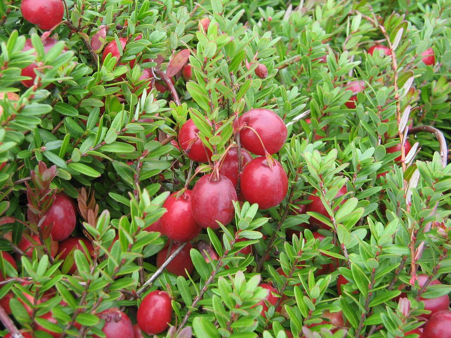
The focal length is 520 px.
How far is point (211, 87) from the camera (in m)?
0.170
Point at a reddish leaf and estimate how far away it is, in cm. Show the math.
Location: (177, 62)
Endpoints: (167, 75), (188, 49)
Apparent size = √((188 - 167)² + (75 - 49)²) = 33 px
Real size ≈ 1.4 cm
Depth = focal length × real size / apparent size = 520 × 1.4 / 33 = 22.1 cm
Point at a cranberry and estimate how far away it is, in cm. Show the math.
Location: (213, 201)
Endpoints: (210, 227), (218, 174)
Apparent size = √((218 - 210)² + (227 - 174)²) = 54 px
Real size ≈ 1.7 cm
Depth = focal length × real size / apparent size = 520 × 1.7 / 54 = 16.4 cm
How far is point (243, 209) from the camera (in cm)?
17.1
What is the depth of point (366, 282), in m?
0.169
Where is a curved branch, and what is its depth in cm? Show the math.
Location: (439, 138)
Endpoints: (421, 125), (447, 163)
Apparent size = √((447 - 421)² + (163 - 125)²) = 46 px
Real size ≈ 1.9 cm
Depth = focal length × real size / apparent size = 520 × 1.9 / 46 = 21.5 cm
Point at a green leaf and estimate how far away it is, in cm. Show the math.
Location: (118, 147)
Endpoints: (100, 147), (134, 148)
Apparent size = √((134 - 100)² + (148 - 147)²) = 34 px
Real size ≈ 1.2 cm
Depth = focal length × real size / apparent size = 520 × 1.2 / 34 = 18.4 cm
